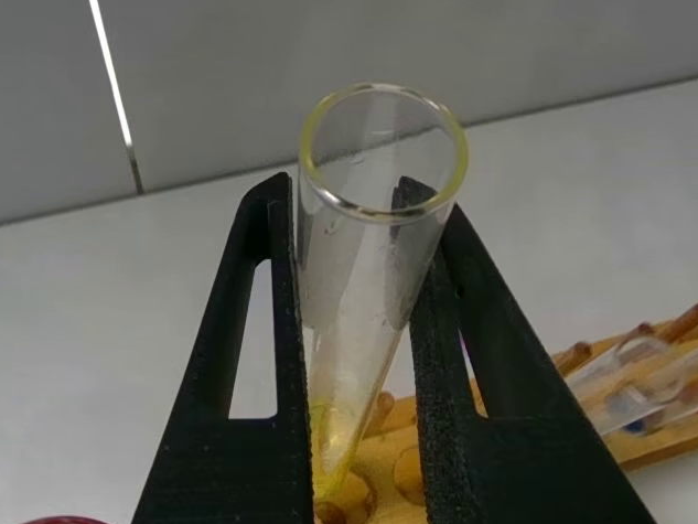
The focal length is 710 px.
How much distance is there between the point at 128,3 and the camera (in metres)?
0.277

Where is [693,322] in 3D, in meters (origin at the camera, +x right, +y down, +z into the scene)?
(0.143, 0.025, 0.311)

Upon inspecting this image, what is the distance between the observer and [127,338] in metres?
0.356

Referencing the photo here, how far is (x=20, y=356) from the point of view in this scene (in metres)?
0.345

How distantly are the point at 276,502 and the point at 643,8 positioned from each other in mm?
393

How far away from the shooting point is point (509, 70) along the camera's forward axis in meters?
0.403

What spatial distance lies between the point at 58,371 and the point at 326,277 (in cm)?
27.6

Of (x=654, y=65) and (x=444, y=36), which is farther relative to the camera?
(x=654, y=65)

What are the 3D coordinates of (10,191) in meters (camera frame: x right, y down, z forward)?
(-0.176, -0.037, 0.355)

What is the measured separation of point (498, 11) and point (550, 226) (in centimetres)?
12.5

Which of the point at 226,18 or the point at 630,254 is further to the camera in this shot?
the point at 630,254

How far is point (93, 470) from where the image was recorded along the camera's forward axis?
0.325 metres

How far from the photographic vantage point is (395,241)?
4.03 inches

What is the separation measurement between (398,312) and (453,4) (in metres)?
0.260

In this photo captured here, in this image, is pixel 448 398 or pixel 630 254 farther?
pixel 630 254

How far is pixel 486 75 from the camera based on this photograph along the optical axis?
0.400 meters

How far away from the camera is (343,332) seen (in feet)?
0.403

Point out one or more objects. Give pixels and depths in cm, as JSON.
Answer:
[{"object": "tube", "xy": [367, 271], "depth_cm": 10.8}]
